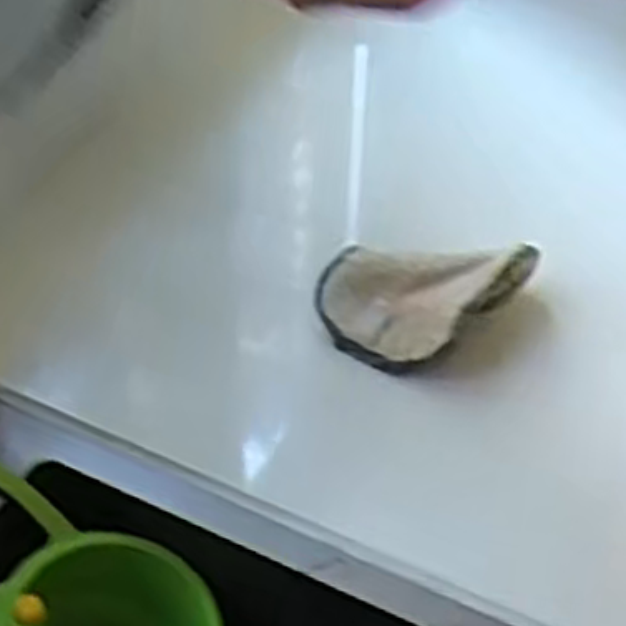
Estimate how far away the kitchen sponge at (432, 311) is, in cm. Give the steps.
Edge pixels: (317, 280), (530, 279)
Actual span ≈ 10.9 cm
Span in pixels = √((530 - 317)² + (280 - 279)²) = 213 px
Focal length ≈ 1150 px
Depth = focal length × actual span / span in pixels = 1150 × 10.9 / 213 = 58.8 cm
